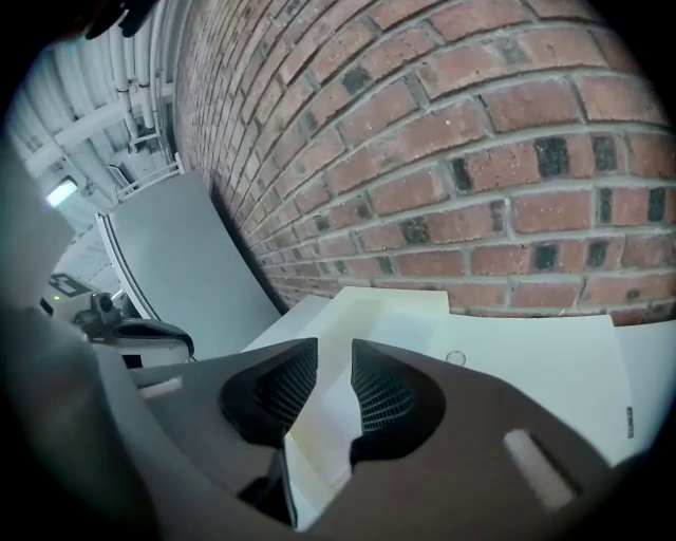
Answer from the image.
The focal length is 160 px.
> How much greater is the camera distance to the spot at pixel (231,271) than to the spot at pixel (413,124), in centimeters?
56.4
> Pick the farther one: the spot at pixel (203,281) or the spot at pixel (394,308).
spot at pixel (203,281)
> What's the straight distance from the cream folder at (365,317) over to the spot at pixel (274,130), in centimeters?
45.3
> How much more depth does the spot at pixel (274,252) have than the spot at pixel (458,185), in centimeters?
45.9
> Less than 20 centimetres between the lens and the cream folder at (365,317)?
no
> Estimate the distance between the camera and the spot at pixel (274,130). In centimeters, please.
27.1
